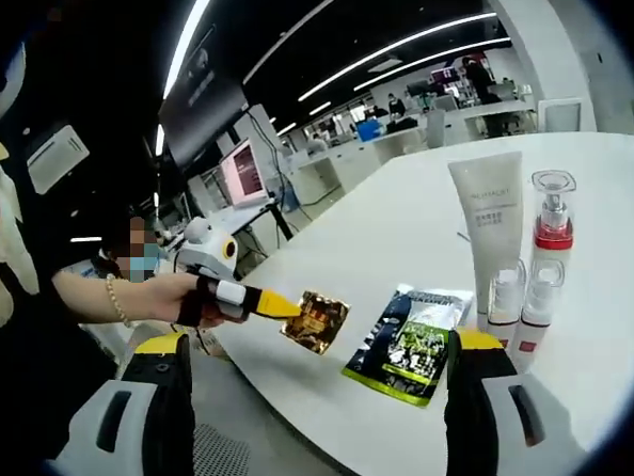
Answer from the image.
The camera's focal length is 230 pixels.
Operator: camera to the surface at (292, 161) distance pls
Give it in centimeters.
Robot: Around 388.5 centimeters.
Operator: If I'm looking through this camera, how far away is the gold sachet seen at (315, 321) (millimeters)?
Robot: Around 239 millimeters.
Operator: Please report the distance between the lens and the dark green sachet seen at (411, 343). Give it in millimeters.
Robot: Around 228 millimeters.
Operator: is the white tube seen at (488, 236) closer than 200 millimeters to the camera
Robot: Yes.
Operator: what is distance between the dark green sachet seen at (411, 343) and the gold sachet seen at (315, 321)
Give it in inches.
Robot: Around 4.6 inches.
